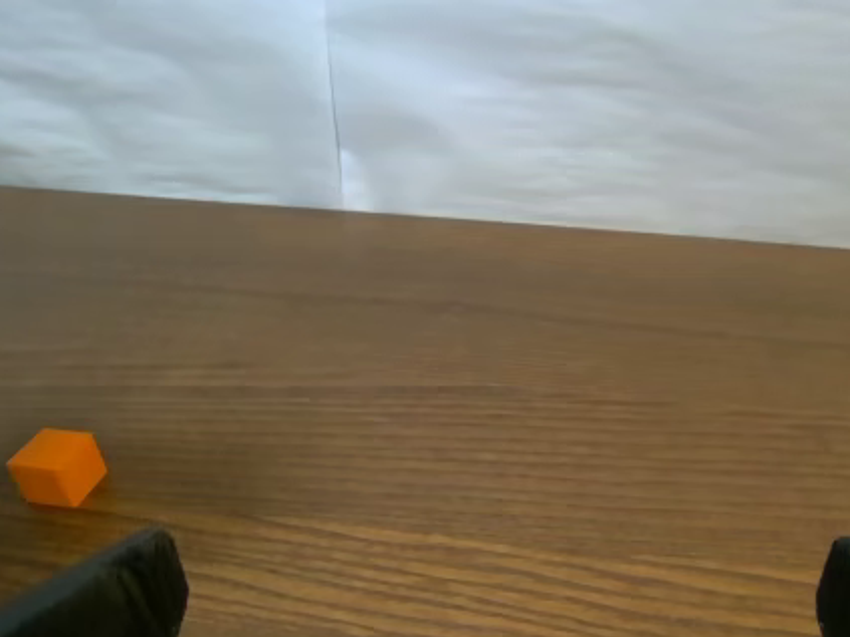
Tell me how far the end effector's fingertips are from the orange cube @ x=57, y=463. (in inches)
Answer: 11.8
